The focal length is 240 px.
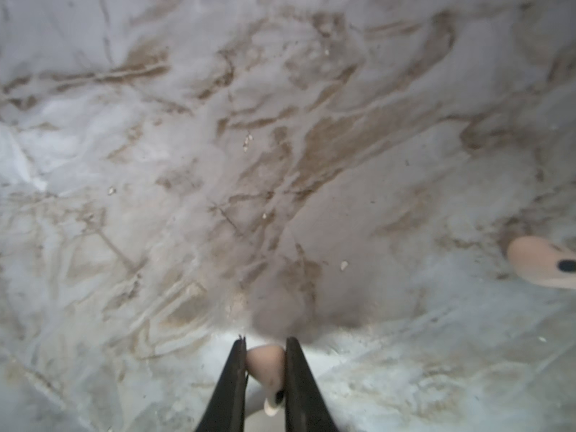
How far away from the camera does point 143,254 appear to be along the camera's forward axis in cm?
10.5

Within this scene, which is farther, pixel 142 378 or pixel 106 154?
pixel 142 378

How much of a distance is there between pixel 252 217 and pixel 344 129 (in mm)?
47

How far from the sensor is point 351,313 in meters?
0.103

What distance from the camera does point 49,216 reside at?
0.104 m

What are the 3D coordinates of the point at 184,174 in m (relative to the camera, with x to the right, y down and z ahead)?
(-0.043, -0.016, 0.096)

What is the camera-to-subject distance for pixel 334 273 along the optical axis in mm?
100

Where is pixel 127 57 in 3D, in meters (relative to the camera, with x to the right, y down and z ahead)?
(-0.063, -0.059, 0.089)

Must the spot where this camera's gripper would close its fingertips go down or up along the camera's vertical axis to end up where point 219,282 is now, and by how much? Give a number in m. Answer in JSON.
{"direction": "up", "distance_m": 0.022}

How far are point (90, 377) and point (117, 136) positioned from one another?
0.120 m

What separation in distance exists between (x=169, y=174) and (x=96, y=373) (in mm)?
110

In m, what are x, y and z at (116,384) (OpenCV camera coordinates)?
(-0.091, 0.083, 0.120)

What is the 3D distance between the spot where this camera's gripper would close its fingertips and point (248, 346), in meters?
0.018

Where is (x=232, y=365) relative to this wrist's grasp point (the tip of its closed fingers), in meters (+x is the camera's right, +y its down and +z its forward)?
(-0.007, -0.006, -0.021)

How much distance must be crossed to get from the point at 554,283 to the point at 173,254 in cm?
14.0

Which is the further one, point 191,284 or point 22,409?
point 22,409

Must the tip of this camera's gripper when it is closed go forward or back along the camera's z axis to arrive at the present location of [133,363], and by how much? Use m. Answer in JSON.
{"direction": "forward", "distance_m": 0.022}

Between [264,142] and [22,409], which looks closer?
[264,142]

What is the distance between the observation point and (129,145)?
0.313 feet

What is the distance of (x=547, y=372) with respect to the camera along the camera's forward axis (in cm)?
10.2

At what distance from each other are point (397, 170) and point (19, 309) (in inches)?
7.61

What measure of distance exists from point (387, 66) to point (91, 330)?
0.559 feet

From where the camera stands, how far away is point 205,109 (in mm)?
91

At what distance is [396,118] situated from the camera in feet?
0.290

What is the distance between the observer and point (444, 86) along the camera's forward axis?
8.6cm
